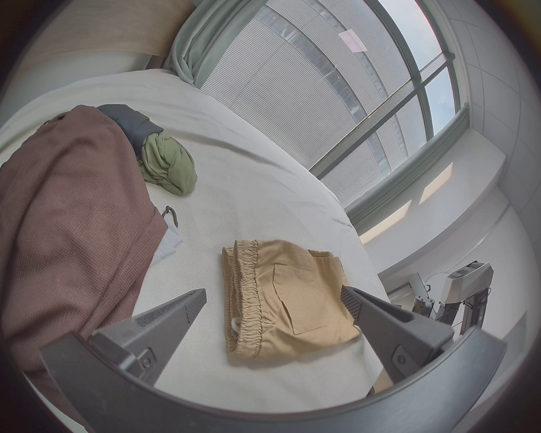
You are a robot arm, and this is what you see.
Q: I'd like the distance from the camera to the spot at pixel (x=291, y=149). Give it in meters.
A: The spot at pixel (x=291, y=149) sits about 1.313 meters away.
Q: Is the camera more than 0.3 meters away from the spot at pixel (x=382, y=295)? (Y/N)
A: Y
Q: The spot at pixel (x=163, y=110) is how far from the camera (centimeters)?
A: That's 31.2 centimeters.
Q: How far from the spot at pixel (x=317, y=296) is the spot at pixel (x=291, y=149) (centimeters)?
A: It comes to 132.0 centimeters.
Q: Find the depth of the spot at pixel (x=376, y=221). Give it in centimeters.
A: Estimated at 179.8 centimeters.
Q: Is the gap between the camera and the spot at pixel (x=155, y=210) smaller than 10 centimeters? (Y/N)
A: N
